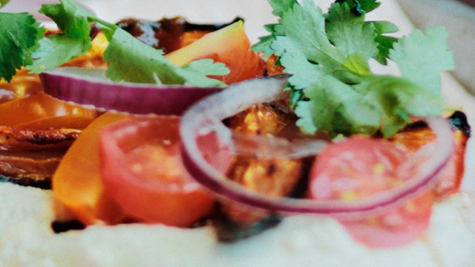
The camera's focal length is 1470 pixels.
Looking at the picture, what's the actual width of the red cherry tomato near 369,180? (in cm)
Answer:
2.4 centimeters
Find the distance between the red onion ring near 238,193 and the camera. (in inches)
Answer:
10.6 inches
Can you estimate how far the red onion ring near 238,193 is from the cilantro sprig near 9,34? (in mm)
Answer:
62 millimeters
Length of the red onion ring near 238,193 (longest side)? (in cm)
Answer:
4.8 centimeters
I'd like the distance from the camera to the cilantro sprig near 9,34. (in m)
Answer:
0.305 meters
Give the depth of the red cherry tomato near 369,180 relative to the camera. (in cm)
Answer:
27.5 centimeters
